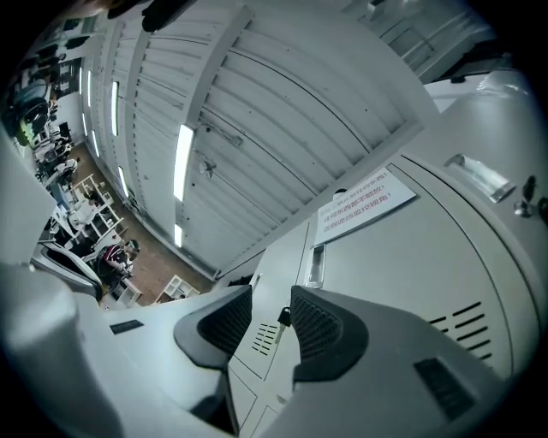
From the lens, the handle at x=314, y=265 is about 0.24 metres away.
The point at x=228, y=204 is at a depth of 2.07 metres.
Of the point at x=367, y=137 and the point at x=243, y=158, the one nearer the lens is the point at x=367, y=137.
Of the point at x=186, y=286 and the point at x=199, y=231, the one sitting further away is the point at x=186, y=286.
